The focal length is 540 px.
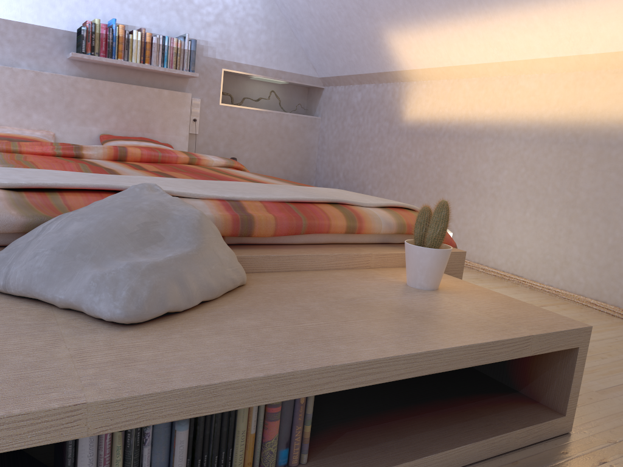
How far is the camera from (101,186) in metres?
1.55

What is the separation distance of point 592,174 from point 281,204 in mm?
1913

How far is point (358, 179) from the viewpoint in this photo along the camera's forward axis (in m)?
4.62

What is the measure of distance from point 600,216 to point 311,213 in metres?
1.82

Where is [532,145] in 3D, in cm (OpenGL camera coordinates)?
(130, 52, -318)

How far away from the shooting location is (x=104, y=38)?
383cm

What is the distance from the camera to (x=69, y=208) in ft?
4.60

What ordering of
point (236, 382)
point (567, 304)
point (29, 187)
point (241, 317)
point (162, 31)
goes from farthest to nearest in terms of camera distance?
point (162, 31) > point (567, 304) > point (29, 187) > point (241, 317) > point (236, 382)

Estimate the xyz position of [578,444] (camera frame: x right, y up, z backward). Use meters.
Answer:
(0.70, -0.55, -1.41)

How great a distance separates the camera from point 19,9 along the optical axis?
3708 millimetres

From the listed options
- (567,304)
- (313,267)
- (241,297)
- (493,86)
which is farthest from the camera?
(493,86)

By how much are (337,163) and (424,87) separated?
3.94 ft

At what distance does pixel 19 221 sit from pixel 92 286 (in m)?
0.39

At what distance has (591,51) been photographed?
9.15 feet

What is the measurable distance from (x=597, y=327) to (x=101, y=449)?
2337 mm

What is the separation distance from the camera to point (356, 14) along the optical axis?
397 centimetres

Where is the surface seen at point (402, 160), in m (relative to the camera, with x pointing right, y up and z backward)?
(0.70, 0.56, -4.14)

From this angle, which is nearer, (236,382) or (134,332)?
(236,382)

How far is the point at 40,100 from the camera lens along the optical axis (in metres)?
3.79

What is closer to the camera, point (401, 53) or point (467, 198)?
point (467, 198)

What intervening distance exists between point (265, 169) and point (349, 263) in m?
3.26

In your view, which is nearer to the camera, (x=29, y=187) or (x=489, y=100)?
(x=29, y=187)

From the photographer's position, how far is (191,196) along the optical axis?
169 cm
